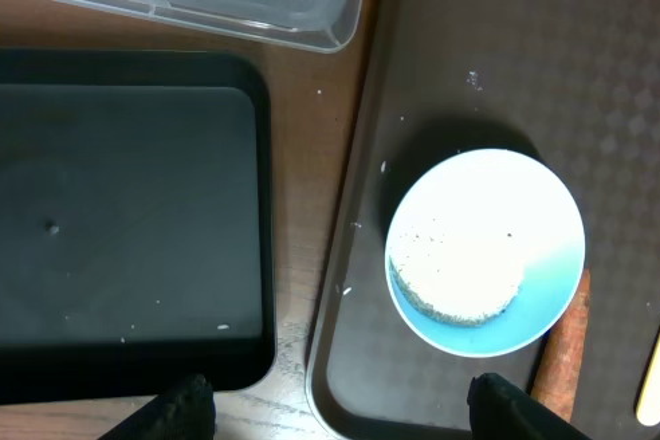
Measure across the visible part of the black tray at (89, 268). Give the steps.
Physical span ≈ 20.2 cm
Opposite edges: (90, 51), (90, 397)
Apparent span = 397 - 51 = 346 px
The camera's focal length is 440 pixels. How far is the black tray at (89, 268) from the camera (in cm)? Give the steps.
Depth = focal length · physical span / apparent span = 440 · 20.2 / 346 = 25.7 cm
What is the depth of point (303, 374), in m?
0.297
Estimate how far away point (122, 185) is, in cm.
26.4
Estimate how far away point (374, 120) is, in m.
0.277
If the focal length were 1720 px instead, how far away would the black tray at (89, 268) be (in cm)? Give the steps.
Depth = focal length · physical span / apparent span = 1720 · 20.2 / 346 = 100.4 cm
